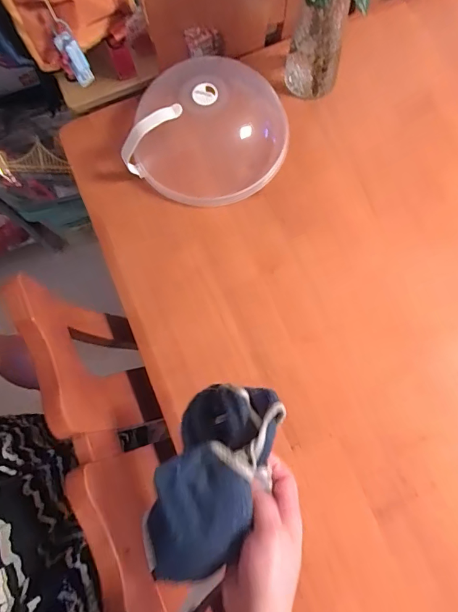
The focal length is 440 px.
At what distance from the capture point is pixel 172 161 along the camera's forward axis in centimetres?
69.5

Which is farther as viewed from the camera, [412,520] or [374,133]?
[374,133]

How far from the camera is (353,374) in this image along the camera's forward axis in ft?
2.01

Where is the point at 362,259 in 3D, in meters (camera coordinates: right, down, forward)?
(0.194, -0.067, 0.637)

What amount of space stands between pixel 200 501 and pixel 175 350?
301mm

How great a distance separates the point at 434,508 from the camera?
1.867 feet

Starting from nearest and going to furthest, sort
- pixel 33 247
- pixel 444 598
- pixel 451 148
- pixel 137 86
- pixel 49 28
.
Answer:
pixel 444 598, pixel 49 28, pixel 451 148, pixel 137 86, pixel 33 247

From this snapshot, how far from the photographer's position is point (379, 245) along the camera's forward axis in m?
0.64

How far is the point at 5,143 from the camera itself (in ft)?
3.48

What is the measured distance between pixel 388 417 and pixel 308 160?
0.40m

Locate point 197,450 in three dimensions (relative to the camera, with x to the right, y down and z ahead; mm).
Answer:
(-27, 126, 379)

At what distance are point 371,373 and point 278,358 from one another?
5.16 inches

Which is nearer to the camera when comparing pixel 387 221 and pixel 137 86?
pixel 387 221

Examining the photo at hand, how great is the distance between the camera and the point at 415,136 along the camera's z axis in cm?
69.0

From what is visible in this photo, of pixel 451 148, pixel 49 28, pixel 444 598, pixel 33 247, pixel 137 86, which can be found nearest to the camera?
pixel 444 598

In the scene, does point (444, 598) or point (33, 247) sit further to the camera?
point (33, 247)

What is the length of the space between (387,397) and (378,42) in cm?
59.1

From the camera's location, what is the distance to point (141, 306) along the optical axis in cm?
66.0

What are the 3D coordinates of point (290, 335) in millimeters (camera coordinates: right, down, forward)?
(88, 43, 626)

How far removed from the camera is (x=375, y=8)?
77.5cm

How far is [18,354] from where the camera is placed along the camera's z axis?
1.921 ft

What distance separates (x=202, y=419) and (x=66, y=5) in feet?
1.90

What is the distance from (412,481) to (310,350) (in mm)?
217
